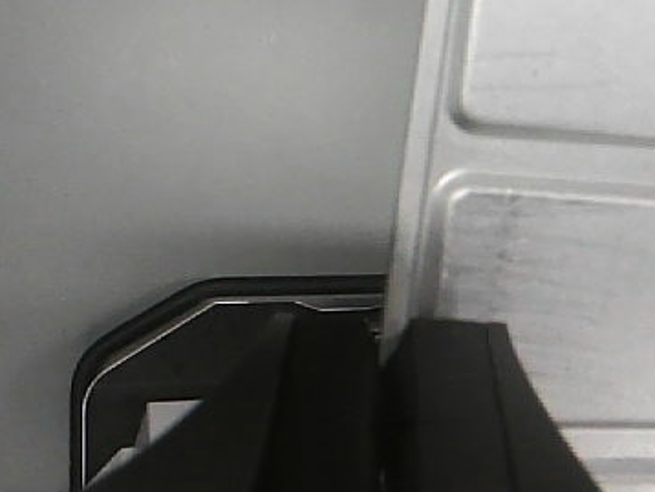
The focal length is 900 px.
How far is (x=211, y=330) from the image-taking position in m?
0.883

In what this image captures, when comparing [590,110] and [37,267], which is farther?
[37,267]

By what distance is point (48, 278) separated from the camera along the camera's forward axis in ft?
3.087

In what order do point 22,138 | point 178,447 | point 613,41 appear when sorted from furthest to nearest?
1. point 22,138
2. point 613,41
3. point 178,447

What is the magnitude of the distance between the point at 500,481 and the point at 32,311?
36.54 inches

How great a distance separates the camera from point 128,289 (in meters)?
0.990

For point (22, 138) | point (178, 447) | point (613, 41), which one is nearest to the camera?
point (178, 447)

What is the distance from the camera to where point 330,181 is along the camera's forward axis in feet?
3.376

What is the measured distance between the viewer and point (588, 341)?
0.503 ft

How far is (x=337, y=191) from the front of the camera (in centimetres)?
104.5

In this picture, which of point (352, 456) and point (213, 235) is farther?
point (213, 235)

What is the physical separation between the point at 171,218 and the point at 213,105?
12.7 cm

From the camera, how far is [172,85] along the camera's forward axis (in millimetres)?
927

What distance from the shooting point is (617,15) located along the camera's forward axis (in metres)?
0.133

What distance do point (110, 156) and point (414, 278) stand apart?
0.821 meters

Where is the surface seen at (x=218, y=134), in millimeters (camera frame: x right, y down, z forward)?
(-113, -117, 945)

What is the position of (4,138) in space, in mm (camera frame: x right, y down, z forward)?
(-317, -107, 905)

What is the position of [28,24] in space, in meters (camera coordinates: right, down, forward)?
(-0.310, -0.230, 0.946)

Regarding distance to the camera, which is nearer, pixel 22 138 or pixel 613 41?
pixel 613 41

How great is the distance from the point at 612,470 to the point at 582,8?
8.5 cm

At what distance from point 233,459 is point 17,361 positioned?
0.950 meters

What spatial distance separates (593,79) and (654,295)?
0.037 metres

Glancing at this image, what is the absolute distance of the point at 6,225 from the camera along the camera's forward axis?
929 mm
